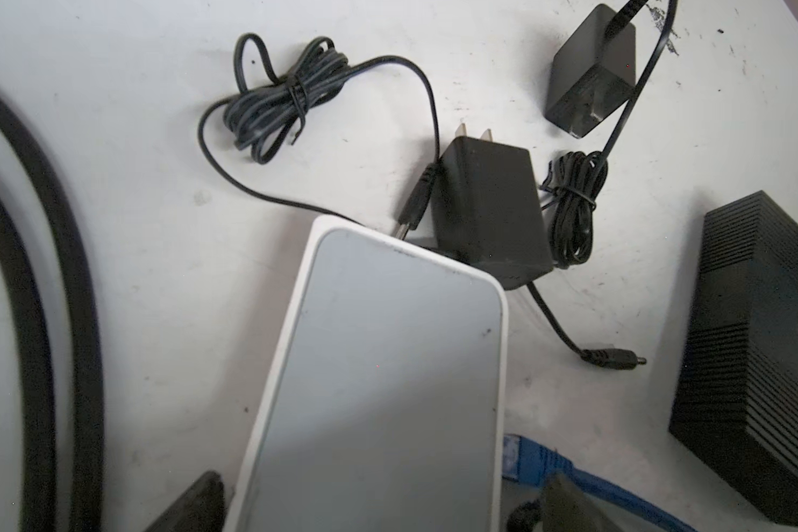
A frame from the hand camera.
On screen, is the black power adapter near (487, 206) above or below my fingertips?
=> Above.
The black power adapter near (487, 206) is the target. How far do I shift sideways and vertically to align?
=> Right by 1.6 inches, up by 2.0 inches.
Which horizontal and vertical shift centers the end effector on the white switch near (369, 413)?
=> Left by 0.1 inches, up by 0.6 inches.
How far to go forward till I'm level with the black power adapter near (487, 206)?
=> 2.5 inches.
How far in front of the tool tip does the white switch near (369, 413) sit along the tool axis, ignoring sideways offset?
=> 0.4 inches.
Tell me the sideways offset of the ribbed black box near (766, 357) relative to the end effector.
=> Right by 6.6 inches.
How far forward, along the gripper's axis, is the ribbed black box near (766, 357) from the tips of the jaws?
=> 2.4 inches.
